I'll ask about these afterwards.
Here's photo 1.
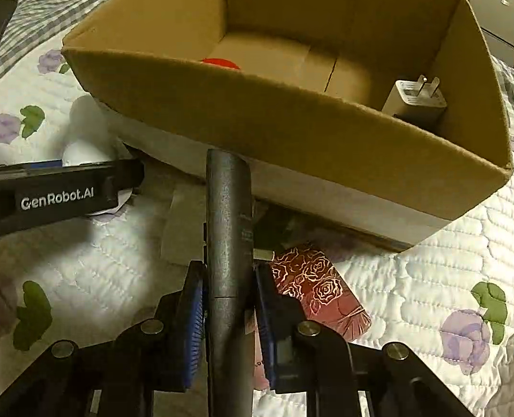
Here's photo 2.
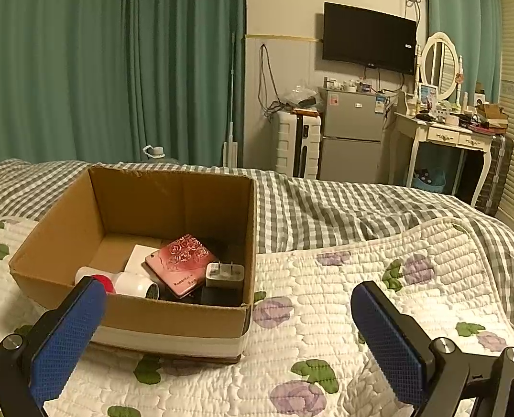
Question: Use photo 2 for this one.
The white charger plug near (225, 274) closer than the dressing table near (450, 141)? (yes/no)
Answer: Yes.

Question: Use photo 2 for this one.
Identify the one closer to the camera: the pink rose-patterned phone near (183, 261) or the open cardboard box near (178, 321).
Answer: open cardboard box

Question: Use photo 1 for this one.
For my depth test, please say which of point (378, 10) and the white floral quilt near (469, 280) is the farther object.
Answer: point (378, 10)

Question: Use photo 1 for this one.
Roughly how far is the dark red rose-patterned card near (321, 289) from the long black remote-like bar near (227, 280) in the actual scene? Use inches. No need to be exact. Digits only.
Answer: 3

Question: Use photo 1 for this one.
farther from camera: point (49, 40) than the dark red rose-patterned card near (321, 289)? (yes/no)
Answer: Yes.

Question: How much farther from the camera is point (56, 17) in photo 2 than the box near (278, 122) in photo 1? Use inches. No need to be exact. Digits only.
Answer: 36

